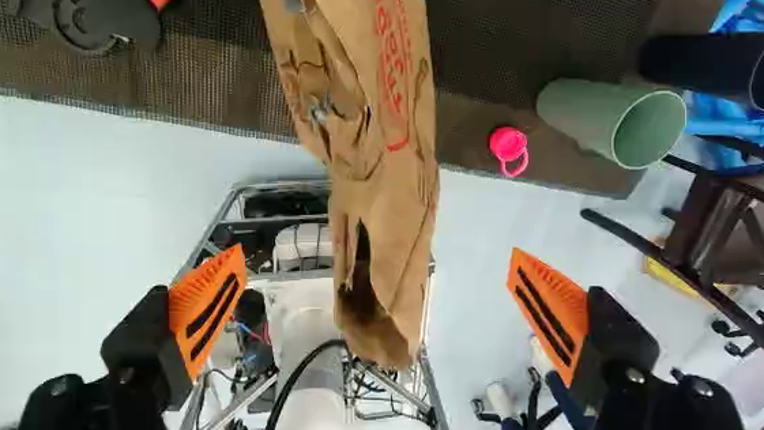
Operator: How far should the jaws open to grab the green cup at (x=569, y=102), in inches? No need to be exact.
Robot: Something like 3 inches.
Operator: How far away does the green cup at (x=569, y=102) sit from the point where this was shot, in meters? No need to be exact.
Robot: Maybe 0.44 meters.
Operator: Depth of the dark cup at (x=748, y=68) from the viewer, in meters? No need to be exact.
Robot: About 0.36 meters.
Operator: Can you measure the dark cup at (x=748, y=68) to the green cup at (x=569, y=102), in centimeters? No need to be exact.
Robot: That's roughly 19 centimeters.
